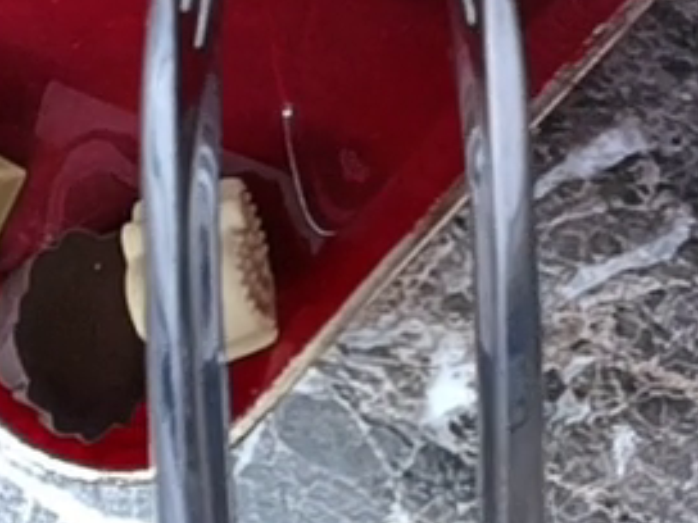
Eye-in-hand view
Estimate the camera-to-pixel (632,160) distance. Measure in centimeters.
13.1 centimeters.

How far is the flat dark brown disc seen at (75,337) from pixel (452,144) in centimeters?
5.9 centimeters.

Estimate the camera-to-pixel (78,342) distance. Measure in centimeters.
11.9 centimeters.

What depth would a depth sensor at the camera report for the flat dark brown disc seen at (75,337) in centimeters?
11.9 centimeters.

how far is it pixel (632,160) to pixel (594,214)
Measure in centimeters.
1.0 centimeters.

